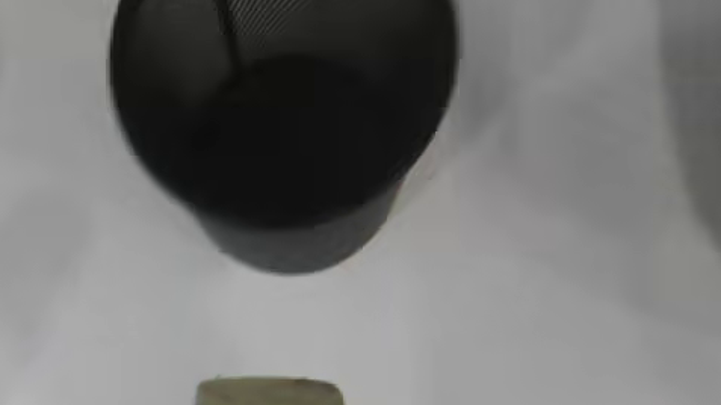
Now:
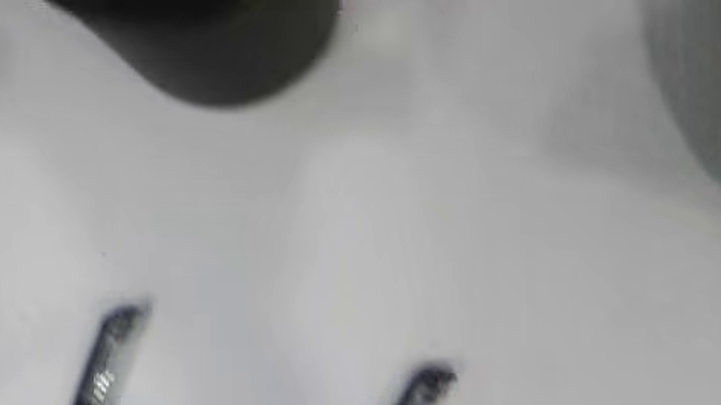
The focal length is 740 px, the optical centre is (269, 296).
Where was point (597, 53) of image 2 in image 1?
[647, 228]
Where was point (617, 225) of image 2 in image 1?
[692, 383]
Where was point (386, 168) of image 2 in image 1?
[466, 344]
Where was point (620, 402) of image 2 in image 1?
out of view
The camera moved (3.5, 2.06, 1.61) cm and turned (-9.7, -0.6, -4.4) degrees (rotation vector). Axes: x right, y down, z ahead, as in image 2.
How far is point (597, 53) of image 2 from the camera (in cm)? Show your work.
Same point in image 1: (647, 228)
Lens distortion: small
Without the rotation = (647, 228) rotated by (9.7, 0.6, 4.4) degrees = (676, 129)
Disparity in x = 676 - 597 = 79 px
Pixels from centre = 676 - 269 = 407 px
Depth = (focal length * move right - pixels from centre * move ahead) / disparity = (740 * 3.5 - 407 * 1.61) / 79 = (2590 - 655.27) / 79 = 1934.73 / 79 = 24.5 cm
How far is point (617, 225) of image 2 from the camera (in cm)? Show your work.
Same point in image 1: (692, 383)
Lens distortion: small
Without the rotation = (692, 383) rotated by (9.7, 0.6, 4.4) degrees = (695, 290)
Disparity in x = 695 - 617 = 78 px
Pixels from centre = 695 - 269 = 426 px
Depth = (focal length * move right - pixels from centre * move ahead) / disparity = (740 * 3.5 - 426 * 1.61) / 78 = (2590 - 685.86) / 78 = 1904.14 / 78 = 24.4 cm
